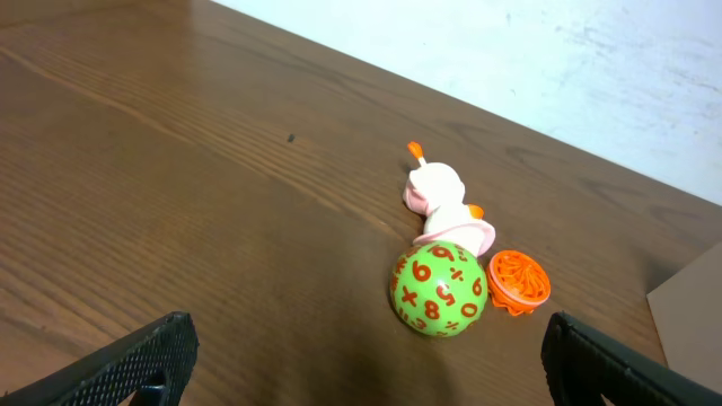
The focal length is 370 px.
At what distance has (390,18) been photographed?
0.559 m

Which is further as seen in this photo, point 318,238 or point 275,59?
point 275,59

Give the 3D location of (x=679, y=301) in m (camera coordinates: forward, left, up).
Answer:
(0.313, -0.273, -0.085)

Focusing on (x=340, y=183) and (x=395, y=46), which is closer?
(x=340, y=183)

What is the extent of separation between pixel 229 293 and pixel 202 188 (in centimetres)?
10.9

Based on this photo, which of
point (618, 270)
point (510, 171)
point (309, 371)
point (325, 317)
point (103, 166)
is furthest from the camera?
point (510, 171)

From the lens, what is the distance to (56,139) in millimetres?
314

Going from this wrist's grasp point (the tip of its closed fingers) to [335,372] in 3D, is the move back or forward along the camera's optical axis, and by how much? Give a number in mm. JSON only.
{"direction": "forward", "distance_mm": 136}

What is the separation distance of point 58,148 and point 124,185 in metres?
0.073

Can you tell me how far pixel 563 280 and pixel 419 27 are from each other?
16.23 inches

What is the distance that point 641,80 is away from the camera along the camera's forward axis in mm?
495

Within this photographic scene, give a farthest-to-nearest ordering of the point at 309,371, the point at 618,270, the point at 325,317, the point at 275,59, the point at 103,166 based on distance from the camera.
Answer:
the point at 275,59
the point at 618,270
the point at 103,166
the point at 325,317
the point at 309,371

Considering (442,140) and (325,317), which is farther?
(442,140)

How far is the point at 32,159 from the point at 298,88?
0.949ft

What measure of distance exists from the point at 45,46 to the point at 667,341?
0.695 m

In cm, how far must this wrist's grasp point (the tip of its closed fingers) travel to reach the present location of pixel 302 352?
15.7

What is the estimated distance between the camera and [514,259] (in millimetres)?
310

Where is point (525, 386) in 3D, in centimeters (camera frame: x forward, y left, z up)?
(25.5, -11.4, -12.9)

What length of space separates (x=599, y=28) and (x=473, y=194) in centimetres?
30.0

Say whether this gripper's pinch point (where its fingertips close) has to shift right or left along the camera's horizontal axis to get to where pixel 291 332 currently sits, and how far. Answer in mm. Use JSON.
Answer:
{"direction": "left", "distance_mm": 47}

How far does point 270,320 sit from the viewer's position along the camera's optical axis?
0.245 m

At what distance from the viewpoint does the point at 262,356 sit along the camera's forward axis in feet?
0.745

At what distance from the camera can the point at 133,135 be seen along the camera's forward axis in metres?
0.341

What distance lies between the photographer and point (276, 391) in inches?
8.45

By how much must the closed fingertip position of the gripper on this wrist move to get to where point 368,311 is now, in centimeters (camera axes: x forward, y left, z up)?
(17.3, -0.4, -4.6)

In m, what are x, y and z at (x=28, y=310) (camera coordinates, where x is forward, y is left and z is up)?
(0.213, 0.197, -0.063)

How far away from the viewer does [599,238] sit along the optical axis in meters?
0.408
